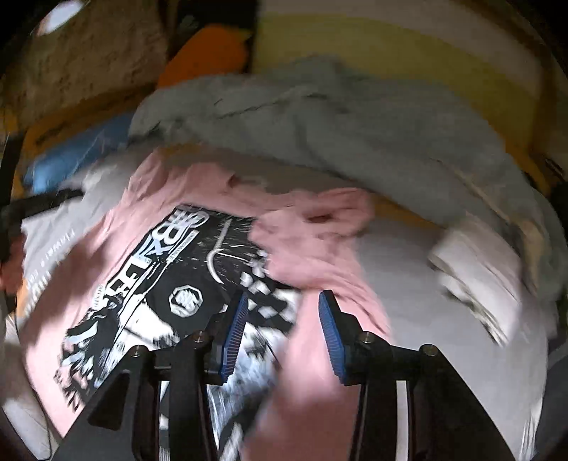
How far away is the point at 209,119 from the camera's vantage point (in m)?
0.571

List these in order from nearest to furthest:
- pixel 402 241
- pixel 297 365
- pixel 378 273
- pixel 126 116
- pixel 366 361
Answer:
pixel 366 361 < pixel 297 365 < pixel 378 273 < pixel 402 241 < pixel 126 116

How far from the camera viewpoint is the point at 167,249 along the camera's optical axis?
258mm

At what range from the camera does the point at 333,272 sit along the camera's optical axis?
22.9 centimetres

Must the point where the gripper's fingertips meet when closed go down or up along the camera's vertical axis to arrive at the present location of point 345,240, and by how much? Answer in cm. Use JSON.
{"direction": "up", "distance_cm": 3.5}

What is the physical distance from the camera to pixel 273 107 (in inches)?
19.78

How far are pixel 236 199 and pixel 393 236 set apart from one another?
262mm

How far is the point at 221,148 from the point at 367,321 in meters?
0.544

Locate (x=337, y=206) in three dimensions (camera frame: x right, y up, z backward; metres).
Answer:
(0.077, 0.047, -0.302)

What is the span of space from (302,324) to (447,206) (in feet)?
1.162

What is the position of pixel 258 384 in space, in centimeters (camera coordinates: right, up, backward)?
(-2.1, -12.4, -15.5)

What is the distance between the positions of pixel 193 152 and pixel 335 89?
52.3cm

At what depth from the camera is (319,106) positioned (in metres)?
0.457

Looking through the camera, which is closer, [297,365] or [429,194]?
[297,365]

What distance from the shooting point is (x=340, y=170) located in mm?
431

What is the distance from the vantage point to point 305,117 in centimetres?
44.9

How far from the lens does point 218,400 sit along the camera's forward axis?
0.461ft

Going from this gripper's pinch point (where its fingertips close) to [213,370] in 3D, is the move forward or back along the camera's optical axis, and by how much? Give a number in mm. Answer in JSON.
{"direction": "back", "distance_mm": 67}

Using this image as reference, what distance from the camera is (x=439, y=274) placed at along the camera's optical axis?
243 millimetres

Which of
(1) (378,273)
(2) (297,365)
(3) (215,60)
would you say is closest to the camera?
(2) (297,365)

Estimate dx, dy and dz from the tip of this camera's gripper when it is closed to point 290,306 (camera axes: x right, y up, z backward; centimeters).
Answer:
(0.6, -3.1, -8.4)

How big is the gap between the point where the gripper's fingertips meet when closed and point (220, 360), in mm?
67

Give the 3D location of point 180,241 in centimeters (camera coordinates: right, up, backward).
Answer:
(-13.8, -0.3, -27.2)

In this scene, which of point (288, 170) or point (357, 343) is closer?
point (357, 343)

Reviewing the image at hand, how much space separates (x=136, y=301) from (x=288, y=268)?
177mm

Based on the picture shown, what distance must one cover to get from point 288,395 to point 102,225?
37.7 centimetres

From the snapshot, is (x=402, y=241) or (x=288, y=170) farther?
(x=288, y=170)
